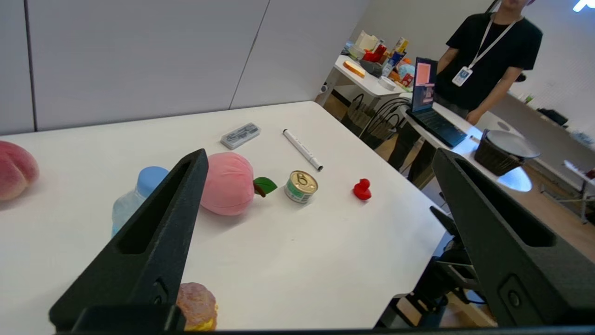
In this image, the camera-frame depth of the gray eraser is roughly 686 millimetres.
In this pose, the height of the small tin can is 44 millimetres.
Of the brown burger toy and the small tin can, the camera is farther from the small tin can.
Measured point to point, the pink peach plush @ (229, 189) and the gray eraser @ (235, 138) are 234 millimetres apart.
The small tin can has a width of 58 millimetres.
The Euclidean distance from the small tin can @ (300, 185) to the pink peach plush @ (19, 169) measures 427 millimetres.
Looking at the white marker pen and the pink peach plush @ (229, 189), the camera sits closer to the pink peach plush.
